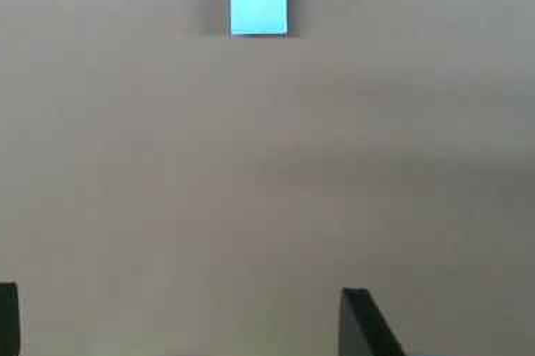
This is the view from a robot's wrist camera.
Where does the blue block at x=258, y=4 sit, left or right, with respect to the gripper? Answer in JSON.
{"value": "right"}
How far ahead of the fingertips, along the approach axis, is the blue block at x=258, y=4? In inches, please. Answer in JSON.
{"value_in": 16.2}
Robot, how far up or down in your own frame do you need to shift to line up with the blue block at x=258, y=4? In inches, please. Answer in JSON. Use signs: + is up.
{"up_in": 5.4}
